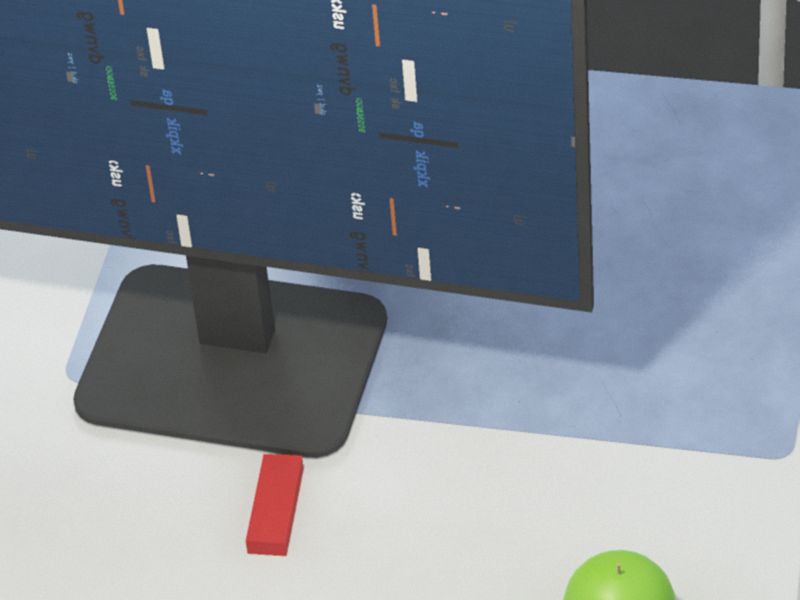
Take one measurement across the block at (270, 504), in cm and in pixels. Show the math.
Real size ≈ 3.2 cm
Edge pixels: (254, 501), (295, 509)
Apparent size = sqrt((295 - 254)^2 + (509 - 501)^2) = 42 px
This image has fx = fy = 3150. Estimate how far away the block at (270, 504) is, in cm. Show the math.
Depth = focal length * real size / apparent size = 3150 * 3.2 / 42 = 240.0 cm
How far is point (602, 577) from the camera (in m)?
2.212
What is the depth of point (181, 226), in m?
2.365
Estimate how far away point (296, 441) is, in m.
2.399
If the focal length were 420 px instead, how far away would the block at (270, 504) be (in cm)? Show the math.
Depth = focal length * real size / apparent size = 420 * 3.2 / 42 = 32.0 cm
